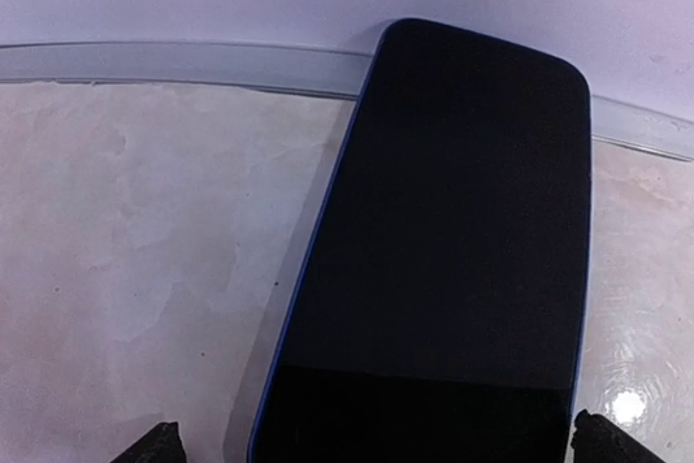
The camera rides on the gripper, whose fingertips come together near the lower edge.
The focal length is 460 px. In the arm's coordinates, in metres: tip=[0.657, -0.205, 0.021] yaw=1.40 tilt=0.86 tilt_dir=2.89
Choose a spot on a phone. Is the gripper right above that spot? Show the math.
Phone: pixel (415, 414)
Spot straight below the gripper: (380, 450)
Gap right in the image ~ 0.008 m
Gap up in the image ~ 0.008 m
Image right, in the arm's axes = (cos(yaw), sin(yaw)) = (cos(1.40), sin(1.40)) = (0.170, 0.985)
Image up, in the arm's axes = (-sin(yaw), cos(yaw)) = (-0.985, 0.170)
Move = gap right * image right + gap up * image up = 0.008 * (0.170, 0.985) + 0.008 * (-0.985, 0.170) = (-0.007, 0.009) m
New position = tip + move = (0.657, -0.205) + (-0.007, 0.009) = (0.650, -0.196) m
Length of the move = sqrt((-0.007)**2 + 0.009**2) = 0.011 m
Lined up (within 0.02 m)? 0.011 < 0.02, so yes
